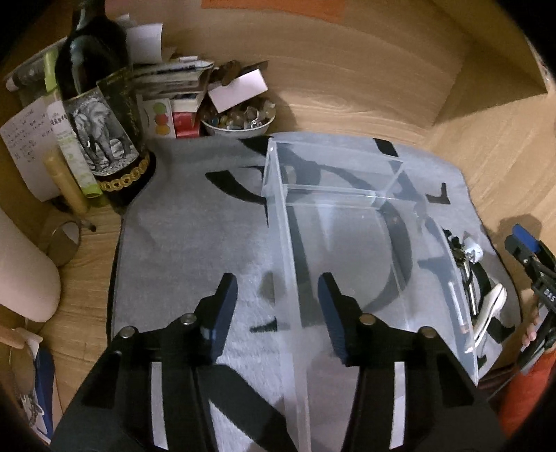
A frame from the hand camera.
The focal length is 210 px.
Compute the depth of point (184,202) in camera coordinates. 21.8 centimeters.
Camera distance of point (316,124)? 37.5 centimeters.
Can you measure point (243,148) to point (316,124)? 18.8 centimeters.
I'm trying to figure out how much farther back point (161,230) is than point (117,122). Any idea? 7.1 centimeters.
